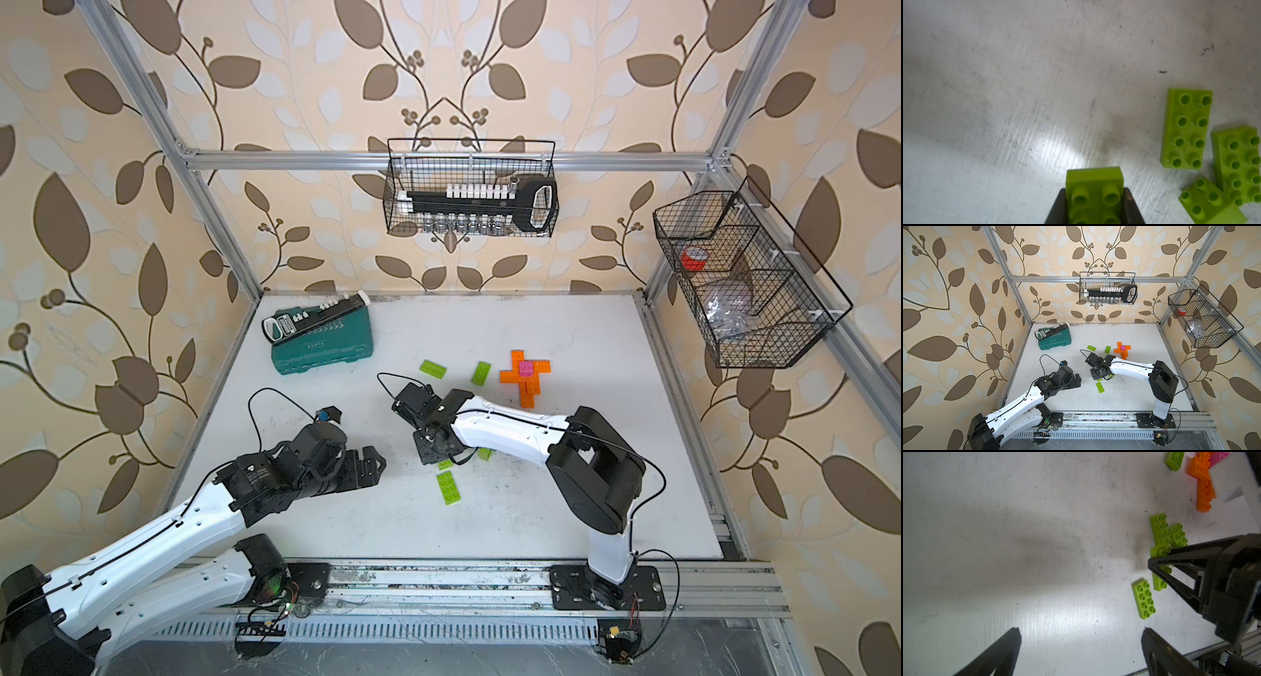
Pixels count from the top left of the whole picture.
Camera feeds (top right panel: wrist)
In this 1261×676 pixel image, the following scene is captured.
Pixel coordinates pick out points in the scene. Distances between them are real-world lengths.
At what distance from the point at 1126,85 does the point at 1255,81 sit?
0.115 meters

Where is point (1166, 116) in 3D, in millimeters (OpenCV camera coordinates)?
(74, 3, 127)

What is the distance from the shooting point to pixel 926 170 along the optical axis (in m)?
0.156

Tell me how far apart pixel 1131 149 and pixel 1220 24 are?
0.125m

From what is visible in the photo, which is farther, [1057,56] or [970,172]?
[970,172]

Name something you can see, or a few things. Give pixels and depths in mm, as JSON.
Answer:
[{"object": "held brick", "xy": [1094, 179], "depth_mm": 83}]

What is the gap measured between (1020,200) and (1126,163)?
108 millimetres

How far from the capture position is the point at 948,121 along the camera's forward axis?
0.486ft

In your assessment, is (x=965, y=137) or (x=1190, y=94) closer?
(x=1190, y=94)

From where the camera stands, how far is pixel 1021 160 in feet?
0.486

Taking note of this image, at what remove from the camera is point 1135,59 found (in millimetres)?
128

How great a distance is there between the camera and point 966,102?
144mm

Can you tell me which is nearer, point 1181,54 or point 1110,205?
point 1110,205

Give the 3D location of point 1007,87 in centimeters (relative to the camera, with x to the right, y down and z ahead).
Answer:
(-6.4, -2.0, 14.0)

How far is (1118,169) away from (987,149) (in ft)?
0.405

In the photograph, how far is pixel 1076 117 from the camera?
0.455 feet

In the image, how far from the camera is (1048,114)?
0.460 ft

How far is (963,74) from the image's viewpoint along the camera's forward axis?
141 millimetres
